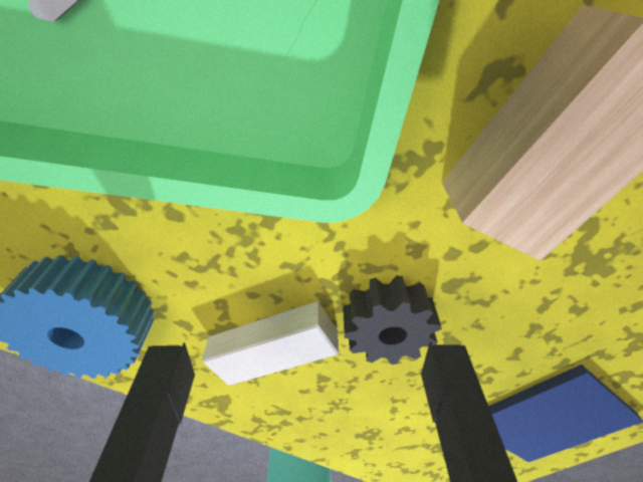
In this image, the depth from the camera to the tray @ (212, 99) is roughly twelve centimetres.
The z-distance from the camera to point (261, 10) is ten centimetres.
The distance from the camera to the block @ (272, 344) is seventeen centimetres.
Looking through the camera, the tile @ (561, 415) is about twenty-three centimetres away.
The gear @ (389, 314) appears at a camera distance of sixteen centimetres.
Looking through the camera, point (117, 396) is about one hundred thirty-nine centimetres away.
